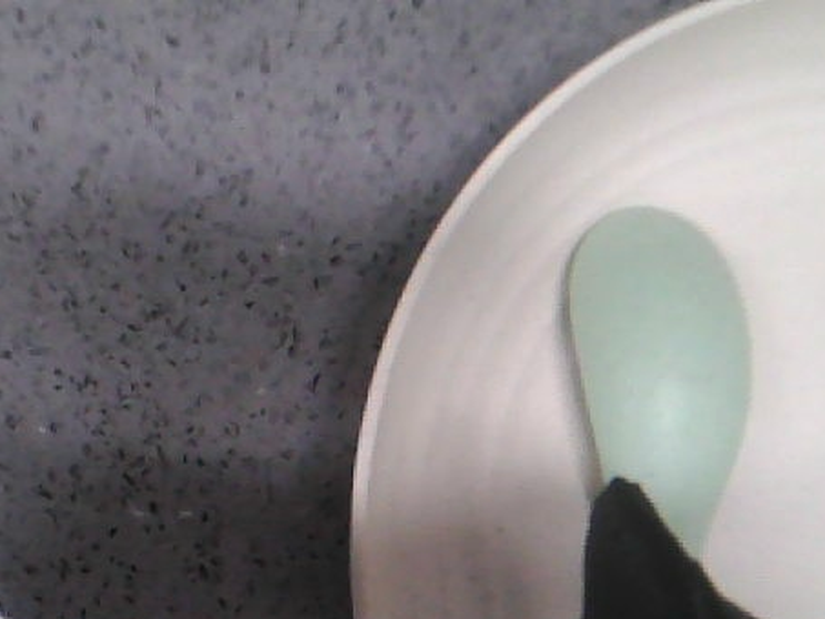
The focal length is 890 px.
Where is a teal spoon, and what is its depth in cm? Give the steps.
Location: (656, 308)
Edges: (585, 396), (750, 367)
Apparent size = sqrt((750 - 585)**2 + (396 - 367)**2) = 168 px
True size ~ 3.1 cm
Depth = focal length * true size / apparent size = 890 * 3.1 / 168 = 16.4 cm
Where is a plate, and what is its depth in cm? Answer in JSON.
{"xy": [729, 119], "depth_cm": 18.3}
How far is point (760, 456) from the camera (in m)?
0.185
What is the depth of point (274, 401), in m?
0.183
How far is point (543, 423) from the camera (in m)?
0.182
